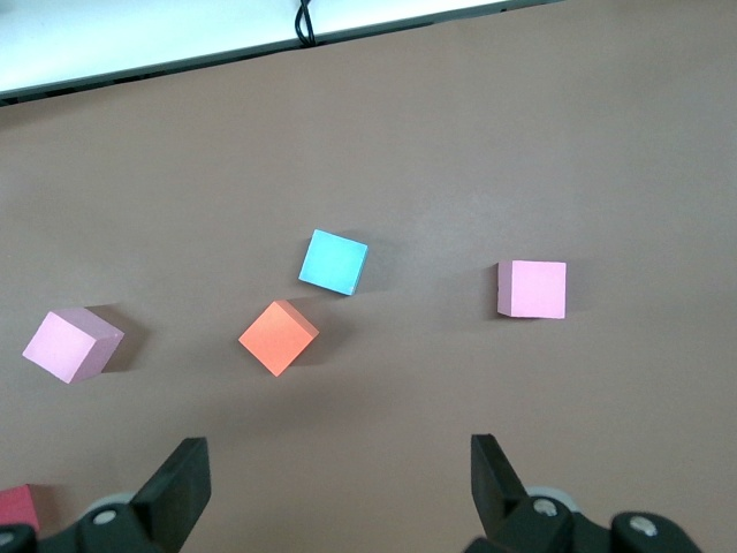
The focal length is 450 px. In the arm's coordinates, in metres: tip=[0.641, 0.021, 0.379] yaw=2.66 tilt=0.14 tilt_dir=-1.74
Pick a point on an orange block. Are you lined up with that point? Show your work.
Orange block: pixel (280, 333)
Going straight down, the gripper lands at: (373, 331)
Error right in the image ≈ -0.100 m
Error up in the image ≈ 0.005 m
Image right, in the arm's axes = (cos(yaw), sin(yaw)) = (cos(2.66), sin(2.66)) = (-0.886, 0.463)
Image up, in the arm's axes = (-sin(yaw), cos(yaw)) = (-0.463, -0.886)
Move = error right · image right + error up · image up = -0.100 · (-0.886, 0.463) + 0.005 · (-0.463, -0.886) = (0.086, -0.051) m
Target = tip + move = (0.641, 0.021) + (0.086, -0.051) = (0.727, -0.030) m
Length of the move = √(0.086² + (-0.051)²) = 0.100 m
Lined up (within 0.02 m)? 0.100 ≥ 0.02, so no
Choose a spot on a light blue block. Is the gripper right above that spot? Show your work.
Light blue block: pixel (334, 259)
Going straight down, the gripper lands at: (373, 331)
Error right in the image ≈ -0.039 m
Error up in the image ≈ 0.086 m
Image right, in the arm's axes = (cos(yaw), sin(yaw)) = (cos(2.66), sin(2.66)) = (-0.886, 0.463)
Image up, in the arm's axes = (-sin(yaw), cos(yaw)) = (-0.463, -0.886)
Move = error right · image right + error up · image up = -0.039 · (-0.886, 0.463) + 0.086 · (-0.463, -0.886) = (-0.005, -0.094) m
Target = tip + move = (0.641, 0.021) + (-0.005, -0.094) = (0.636, -0.073) m
Length of the move = √((-0.005)² + (-0.094)²) = 0.094 m
Lined up (within 0.02 m)? 0.094 ≥ 0.02, so no
